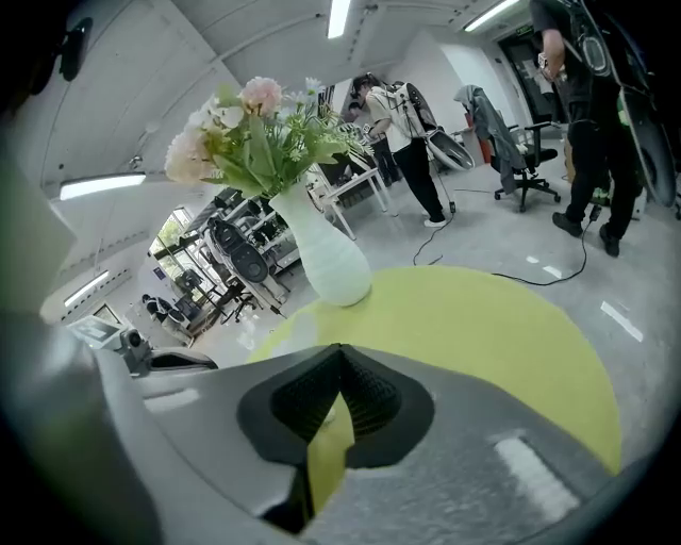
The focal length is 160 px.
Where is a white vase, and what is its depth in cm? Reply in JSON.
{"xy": [330, 264], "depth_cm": 22.3}
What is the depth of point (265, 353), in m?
0.276
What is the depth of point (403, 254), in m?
1.445
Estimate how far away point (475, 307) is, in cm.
14.6
